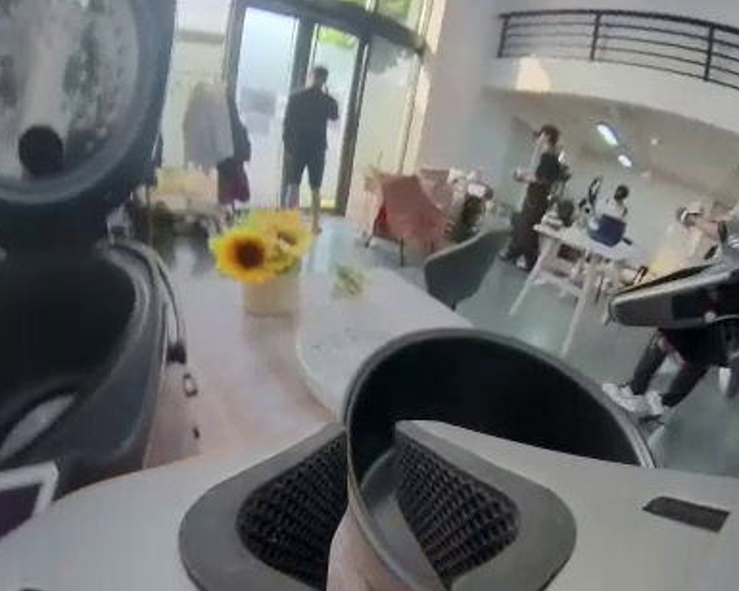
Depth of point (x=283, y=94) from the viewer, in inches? 109.2 inches
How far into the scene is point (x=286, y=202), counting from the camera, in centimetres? 339.1 centimetres
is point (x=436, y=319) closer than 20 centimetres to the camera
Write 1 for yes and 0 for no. 0
